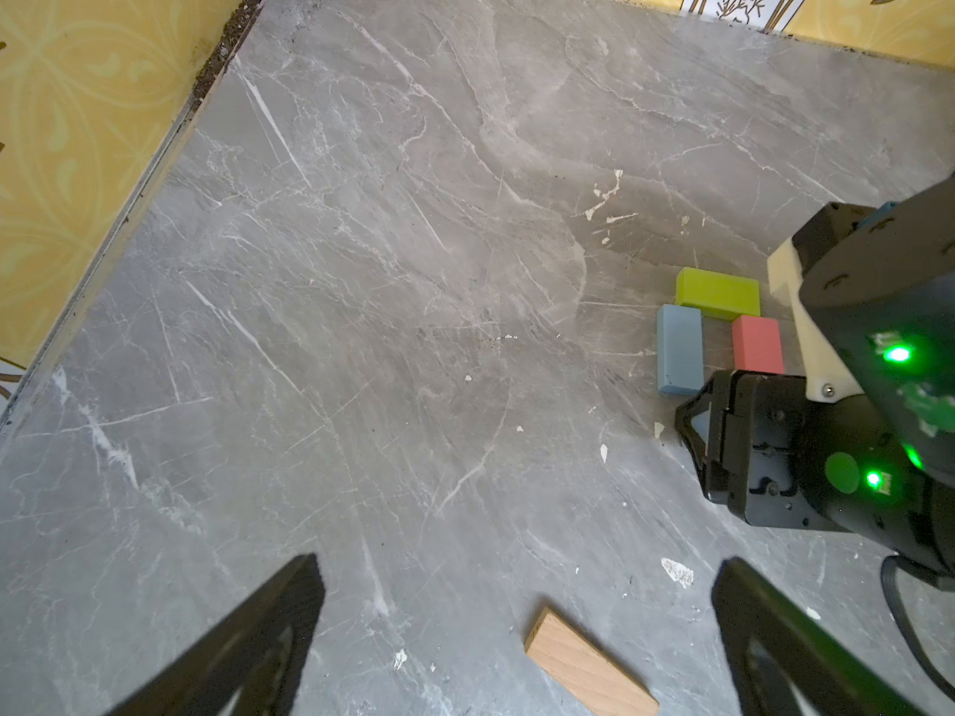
To line the hand up with the tan block at [589, 669], how far left or right, and how far up or down (mm)? Positive means right and down.
Answer:
[44, 163]
How far in the gripper's pointing direction does the tan block at [589, 669] lie beyond the fingertips (mm)?
Answer:
64
